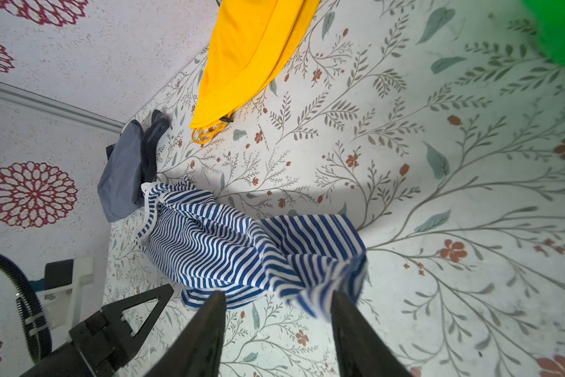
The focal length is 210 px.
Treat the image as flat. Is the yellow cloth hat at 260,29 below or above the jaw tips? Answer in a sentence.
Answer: In the image, the yellow cloth hat at 260,29 is above the jaw tips.
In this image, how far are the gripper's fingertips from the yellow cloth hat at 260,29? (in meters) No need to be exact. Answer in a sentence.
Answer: Measured at the fingertips, my distance to the yellow cloth hat at 260,29 is 0.35 meters.
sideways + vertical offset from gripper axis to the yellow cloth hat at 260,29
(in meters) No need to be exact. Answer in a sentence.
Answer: Aligning the claw with the yellow cloth hat at 260,29 in the tool frame takes 0.03 meters left and 0.14 meters up.
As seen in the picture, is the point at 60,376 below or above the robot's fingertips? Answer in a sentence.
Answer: The point at 60,376 appears below the robot's fingertips in the picture.
